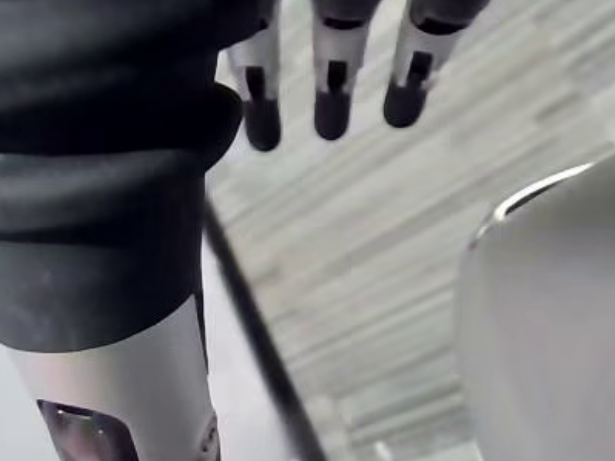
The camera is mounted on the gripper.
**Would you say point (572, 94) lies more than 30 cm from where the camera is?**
Yes

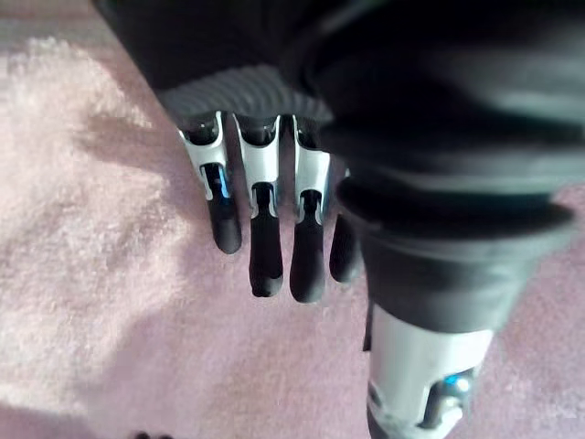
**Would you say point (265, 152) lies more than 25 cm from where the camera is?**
No

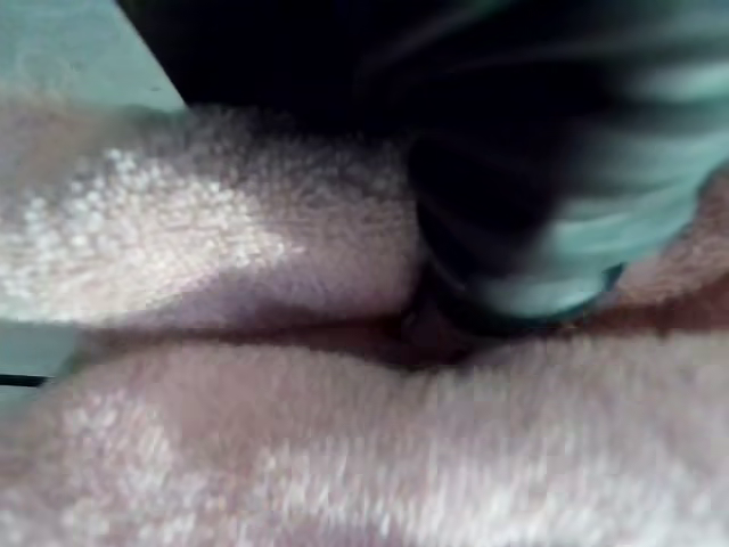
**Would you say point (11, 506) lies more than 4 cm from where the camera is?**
Yes

